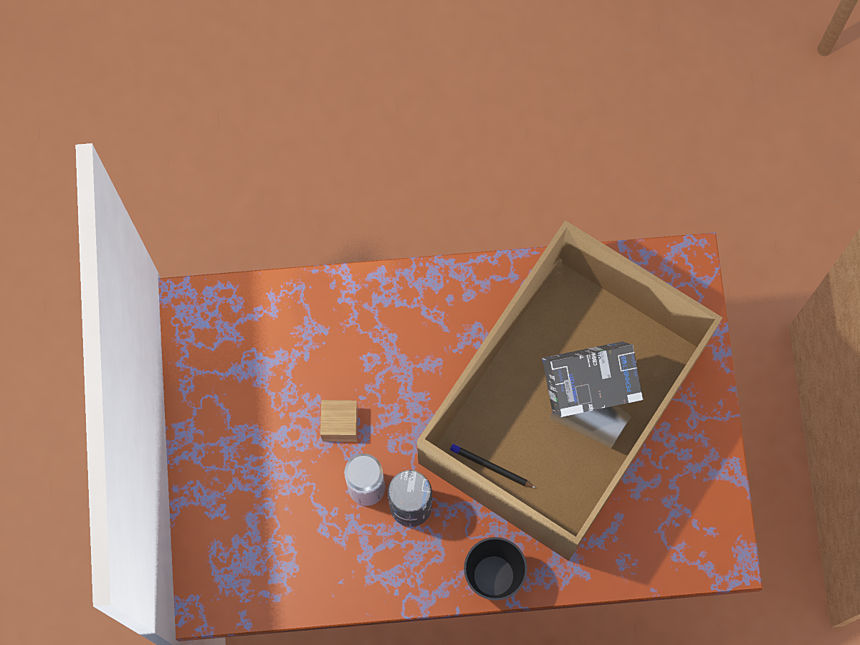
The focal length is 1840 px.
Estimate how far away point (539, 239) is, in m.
3.48
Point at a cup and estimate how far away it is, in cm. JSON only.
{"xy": [495, 568], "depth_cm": 265.0}
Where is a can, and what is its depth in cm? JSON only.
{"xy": [365, 479], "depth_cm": 255.2}
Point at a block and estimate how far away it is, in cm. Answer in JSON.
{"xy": [339, 421], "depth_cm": 265.8}
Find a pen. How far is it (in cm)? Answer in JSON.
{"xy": [490, 466], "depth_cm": 267.8}
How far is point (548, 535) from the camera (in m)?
2.57
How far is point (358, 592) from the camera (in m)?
2.65
